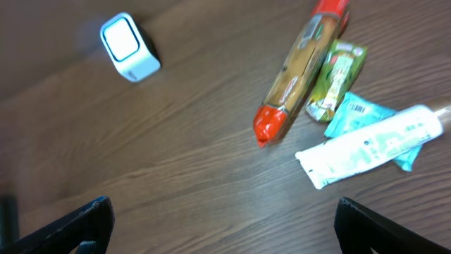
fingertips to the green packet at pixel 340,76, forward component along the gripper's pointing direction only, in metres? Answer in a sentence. Projected onto the approach axis, the distance from the fingertips to the green packet at pixel 340,76 comes to 0.291 m.
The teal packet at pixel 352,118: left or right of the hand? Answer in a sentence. Compared with the jaws, the teal packet at pixel 352,118 is off to the right.
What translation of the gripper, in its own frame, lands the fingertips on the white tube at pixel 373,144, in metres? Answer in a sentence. In gripper coordinates, the offset from the fingertips to the white tube at pixel 373,144 is 0.221 m to the right, 0.093 m down and 0.225 m forward.
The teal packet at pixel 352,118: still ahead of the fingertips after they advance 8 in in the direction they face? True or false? True
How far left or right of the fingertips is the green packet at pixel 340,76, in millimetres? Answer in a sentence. Laterally, the green packet at pixel 340,76 lies away from the gripper tips by 184 mm to the right.
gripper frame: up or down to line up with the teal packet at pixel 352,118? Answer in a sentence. In gripper coordinates, pointing straight at the teal packet at pixel 352,118 requires the gripper to move down.
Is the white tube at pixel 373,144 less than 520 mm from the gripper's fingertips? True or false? True
